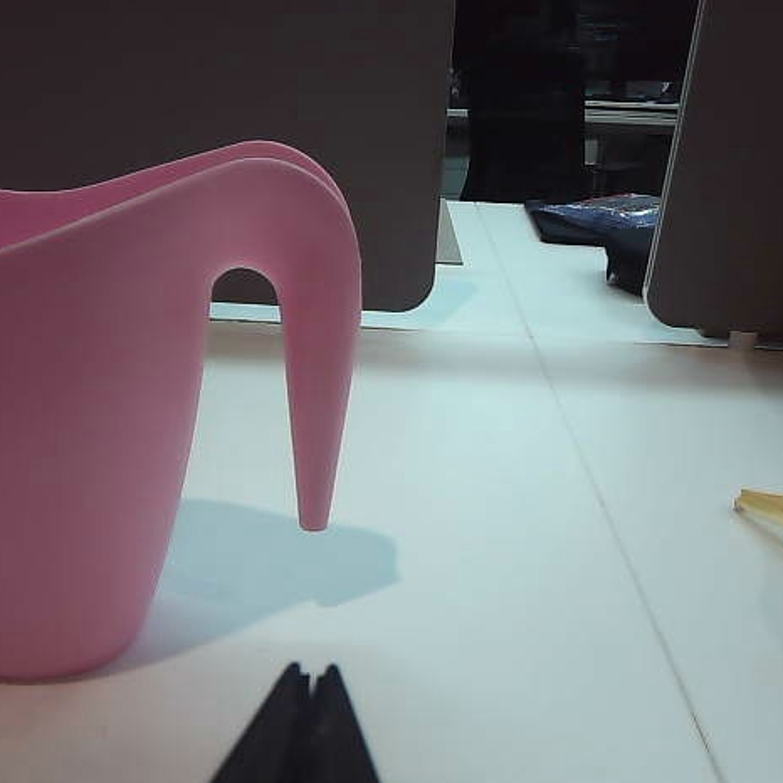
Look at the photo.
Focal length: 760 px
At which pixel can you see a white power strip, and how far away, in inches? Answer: Not in the image.
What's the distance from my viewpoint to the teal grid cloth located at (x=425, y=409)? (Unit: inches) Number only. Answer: No teal grid cloth in this image.
my fingertips and the watering can located at (x=44, y=454), less than 20 inches apart? Answer: Yep.
